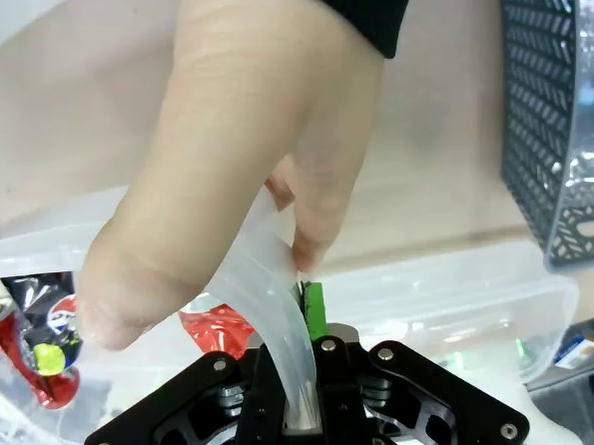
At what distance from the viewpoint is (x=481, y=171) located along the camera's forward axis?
33.9 cm

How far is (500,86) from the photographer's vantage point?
0.287 m

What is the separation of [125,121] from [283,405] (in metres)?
0.326

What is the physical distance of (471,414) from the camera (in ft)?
0.253

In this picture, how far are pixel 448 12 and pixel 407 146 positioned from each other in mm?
132

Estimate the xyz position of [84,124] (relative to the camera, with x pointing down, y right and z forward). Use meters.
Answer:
(-0.103, -0.221, 0.325)

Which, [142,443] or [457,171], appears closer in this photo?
[142,443]

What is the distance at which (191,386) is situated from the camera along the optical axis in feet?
0.308

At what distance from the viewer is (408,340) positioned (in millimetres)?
498

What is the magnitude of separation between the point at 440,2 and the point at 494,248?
28.6 centimetres

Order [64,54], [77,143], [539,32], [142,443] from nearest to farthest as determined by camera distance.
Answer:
1. [142,443]
2. [539,32]
3. [64,54]
4. [77,143]

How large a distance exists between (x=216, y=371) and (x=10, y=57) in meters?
0.405

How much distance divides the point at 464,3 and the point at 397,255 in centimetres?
27.8

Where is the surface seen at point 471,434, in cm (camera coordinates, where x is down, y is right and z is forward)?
(5.2, 4.3, 7.1)

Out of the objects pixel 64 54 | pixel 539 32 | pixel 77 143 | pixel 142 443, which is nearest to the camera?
pixel 142 443

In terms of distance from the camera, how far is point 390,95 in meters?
0.303

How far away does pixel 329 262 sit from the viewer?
0.416 metres

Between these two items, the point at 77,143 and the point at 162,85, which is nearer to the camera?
the point at 162,85

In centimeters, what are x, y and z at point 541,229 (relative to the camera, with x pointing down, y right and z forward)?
(0.6, 20.3, 25.4)

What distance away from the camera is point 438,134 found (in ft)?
1.051

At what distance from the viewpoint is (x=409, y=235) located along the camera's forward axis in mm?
390

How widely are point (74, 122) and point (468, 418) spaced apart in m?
0.404

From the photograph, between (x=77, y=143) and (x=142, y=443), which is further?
(x=77, y=143)
